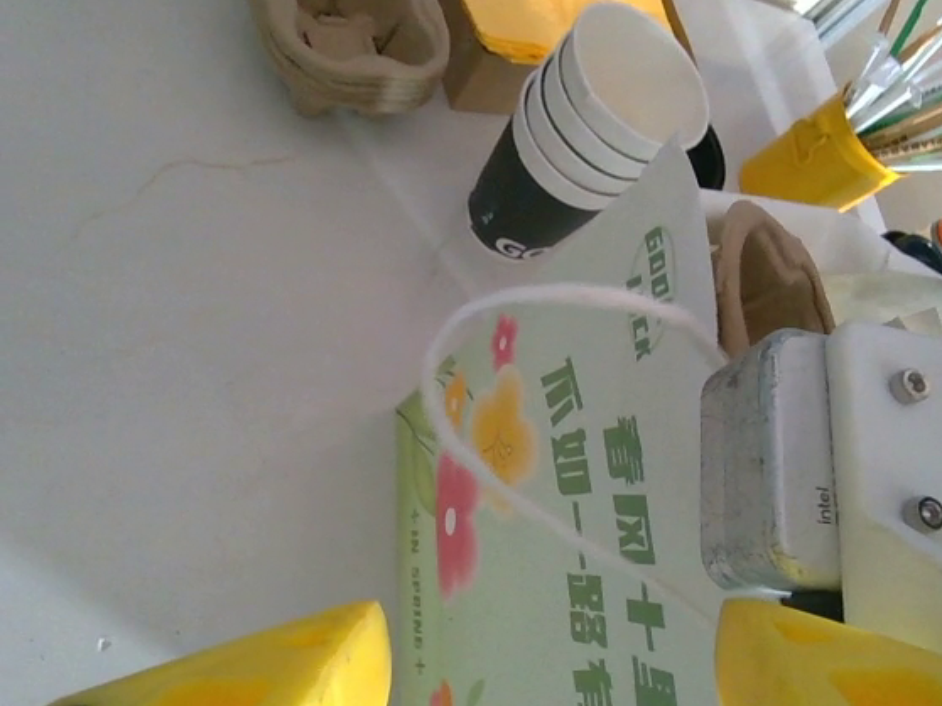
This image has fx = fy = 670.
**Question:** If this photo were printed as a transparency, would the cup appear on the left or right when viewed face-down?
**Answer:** left

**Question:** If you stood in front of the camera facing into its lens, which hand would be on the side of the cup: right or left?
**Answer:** left

